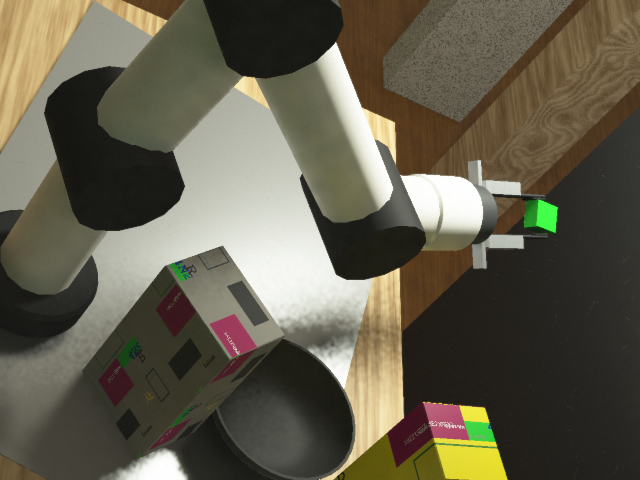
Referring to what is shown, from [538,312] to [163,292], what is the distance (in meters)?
0.711

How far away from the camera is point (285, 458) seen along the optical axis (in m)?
1.273

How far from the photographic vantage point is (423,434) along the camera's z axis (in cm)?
114.1

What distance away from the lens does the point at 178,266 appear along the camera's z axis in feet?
3.646

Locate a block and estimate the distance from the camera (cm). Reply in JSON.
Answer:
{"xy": [540, 217], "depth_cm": 146.0}

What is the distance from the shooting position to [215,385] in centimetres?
112.9

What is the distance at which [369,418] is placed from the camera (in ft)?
4.486

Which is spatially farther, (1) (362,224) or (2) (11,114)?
(2) (11,114)

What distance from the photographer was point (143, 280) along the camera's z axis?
131.5 cm

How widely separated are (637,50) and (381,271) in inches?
64.52

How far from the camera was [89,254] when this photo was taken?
117.6 centimetres

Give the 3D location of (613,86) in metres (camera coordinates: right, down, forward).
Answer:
(0.605, -0.316, 2.840)

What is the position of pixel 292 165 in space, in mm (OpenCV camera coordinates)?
(-30, -83, 1527)

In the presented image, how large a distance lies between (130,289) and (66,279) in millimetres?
118

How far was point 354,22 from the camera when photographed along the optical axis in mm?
3457

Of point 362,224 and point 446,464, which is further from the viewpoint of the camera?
point 362,224

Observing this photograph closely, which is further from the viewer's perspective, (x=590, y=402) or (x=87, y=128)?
(x=590, y=402)

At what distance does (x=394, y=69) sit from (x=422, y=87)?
0.271 feet
